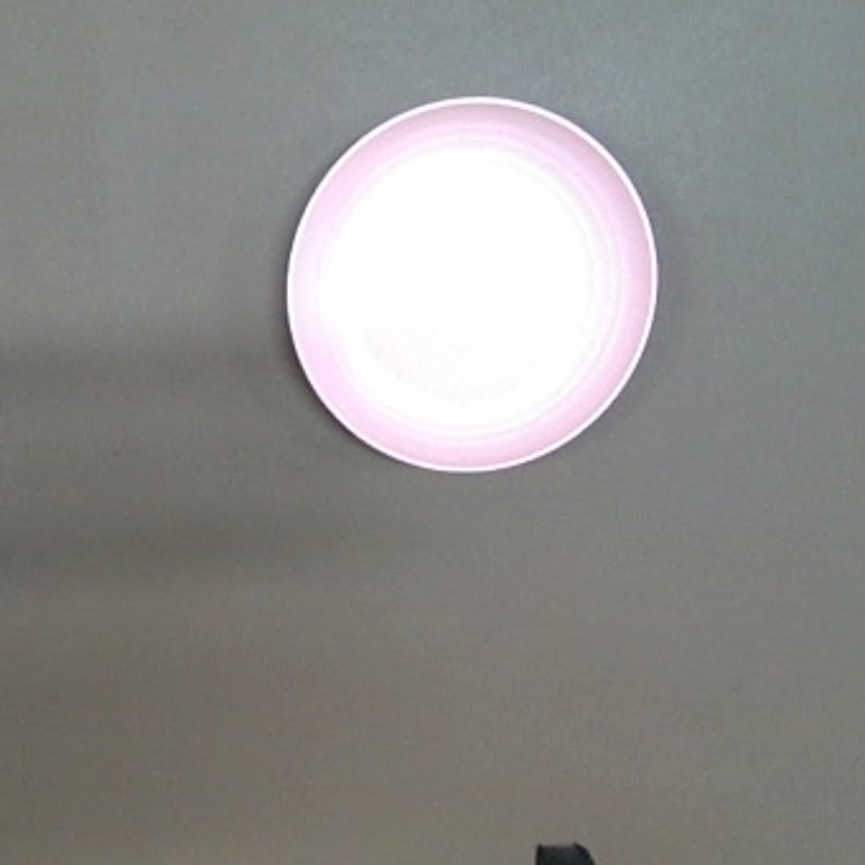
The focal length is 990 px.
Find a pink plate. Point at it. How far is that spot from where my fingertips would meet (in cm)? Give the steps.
Where the fingertips would meet: at (246, 863), depth ~ 16.4 cm
Pink plate: at (471, 265), depth ~ 54.1 cm
Forward = object depth - fingertip depth = 54.1 - 16.4 = 37.7 cm
Right of the fingertips ~ 9.9 cm
Down from the fingertips ~ -19.1 cm
Distance = sqrt(forward**2 + right**2 + down**2) = sqrt(37.7**2 + 9.9**2 + (-19.1)**2) = 43.4 cm
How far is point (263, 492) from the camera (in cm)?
58.6
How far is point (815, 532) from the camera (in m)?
0.580
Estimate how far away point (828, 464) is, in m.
0.569
